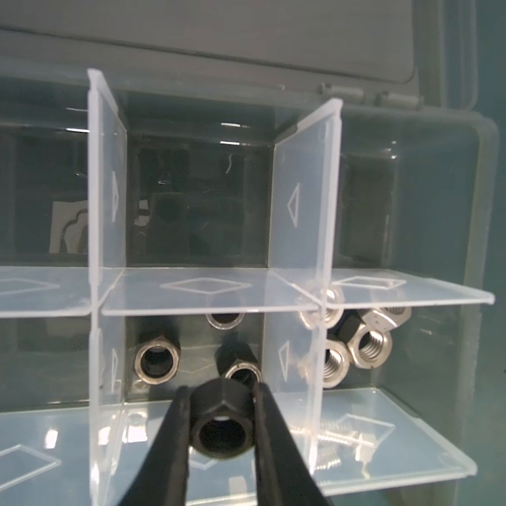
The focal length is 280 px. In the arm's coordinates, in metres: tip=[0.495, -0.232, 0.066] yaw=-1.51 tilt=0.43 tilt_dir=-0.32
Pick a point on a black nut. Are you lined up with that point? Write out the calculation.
Black nut: pixel (220, 427)
Going straight down, the gripper lands at: (217, 409)
Gap right in the picture ≈ 0.000 m
Gap up in the picture ≈ -0.005 m
Picture right, in the arm's axes = (cos(yaw), sin(yaw)) = (cos(-1.51), sin(-1.51)) = (0.061, -0.998)
Picture up, in the arm's axes = (-sin(yaw), cos(yaw)) = (0.998, 0.061)
Move = gap right * picture right + gap up * picture up = 0.000 * (0.061, -0.998) + (-0.005) * (0.998, 0.061) = (-0.005, 0.000) m
Target = tip + move = (0.495, -0.232) + (-0.005, 0.000) = (0.490, -0.232) m
Distance to move = sqrt((-0.005)^2 + 0.000^2) = 0.005 m
Lined up (within 0.02 m)? 0.005 < 0.02, so yes
